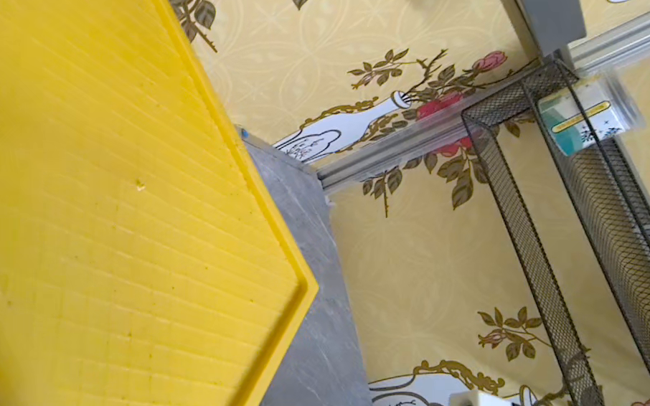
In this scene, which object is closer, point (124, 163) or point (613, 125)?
point (124, 163)

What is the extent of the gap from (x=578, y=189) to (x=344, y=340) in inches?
14.48

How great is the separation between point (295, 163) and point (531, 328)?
1.384 ft

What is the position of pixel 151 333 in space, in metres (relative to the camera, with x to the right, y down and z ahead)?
(-0.067, 0.048, 0.178)

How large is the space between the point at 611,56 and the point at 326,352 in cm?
56.2

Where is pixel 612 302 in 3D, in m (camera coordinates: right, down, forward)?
(0.362, 0.125, 0.782)

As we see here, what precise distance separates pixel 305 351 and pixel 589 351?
0.38 meters

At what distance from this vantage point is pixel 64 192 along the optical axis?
16.0 cm

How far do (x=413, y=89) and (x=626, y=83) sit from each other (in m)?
0.28

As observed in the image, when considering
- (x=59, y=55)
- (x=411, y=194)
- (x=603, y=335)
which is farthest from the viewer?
(x=411, y=194)

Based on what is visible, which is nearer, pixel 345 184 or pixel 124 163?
pixel 124 163

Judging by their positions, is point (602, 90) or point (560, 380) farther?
point (560, 380)

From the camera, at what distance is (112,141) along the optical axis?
0.19m

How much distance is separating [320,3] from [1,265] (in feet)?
1.76

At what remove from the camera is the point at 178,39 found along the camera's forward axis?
0.855 ft

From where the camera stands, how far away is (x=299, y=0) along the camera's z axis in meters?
0.58

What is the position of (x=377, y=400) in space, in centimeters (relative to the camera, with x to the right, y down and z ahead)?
(7.9, 32.1, 89.7)

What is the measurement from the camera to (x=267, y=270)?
0.27 metres

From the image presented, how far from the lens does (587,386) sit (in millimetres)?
751

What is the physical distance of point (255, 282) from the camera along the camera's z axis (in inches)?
9.93

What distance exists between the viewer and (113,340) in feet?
0.53

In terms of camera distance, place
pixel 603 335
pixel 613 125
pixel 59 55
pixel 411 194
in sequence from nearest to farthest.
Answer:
pixel 59 55 < pixel 613 125 < pixel 603 335 < pixel 411 194

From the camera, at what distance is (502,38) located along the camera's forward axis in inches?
30.43
